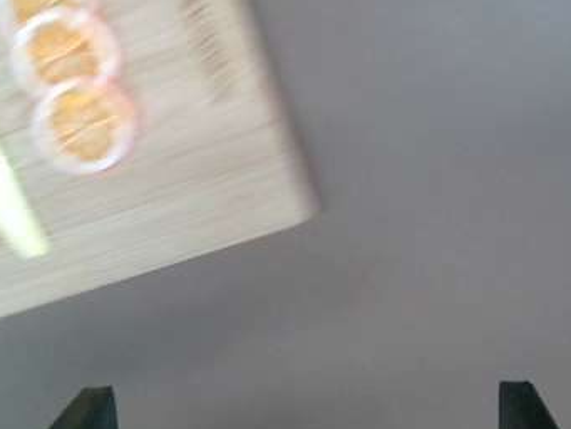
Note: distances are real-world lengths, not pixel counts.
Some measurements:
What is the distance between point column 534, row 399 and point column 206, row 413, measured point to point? 34.3 cm
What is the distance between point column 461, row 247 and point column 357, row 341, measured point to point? 9.1 cm
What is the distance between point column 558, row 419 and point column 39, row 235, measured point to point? 35.1 cm
